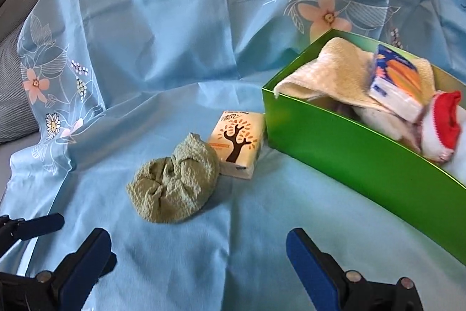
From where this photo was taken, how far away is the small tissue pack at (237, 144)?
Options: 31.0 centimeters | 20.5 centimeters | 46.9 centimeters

20.5 centimeters

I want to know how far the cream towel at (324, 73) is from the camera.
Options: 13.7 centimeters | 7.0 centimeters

13.7 centimeters

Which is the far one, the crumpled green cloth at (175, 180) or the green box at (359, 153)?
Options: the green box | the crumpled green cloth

the crumpled green cloth

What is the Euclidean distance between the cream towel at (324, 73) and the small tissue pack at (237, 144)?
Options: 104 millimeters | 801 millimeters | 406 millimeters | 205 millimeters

104 millimeters

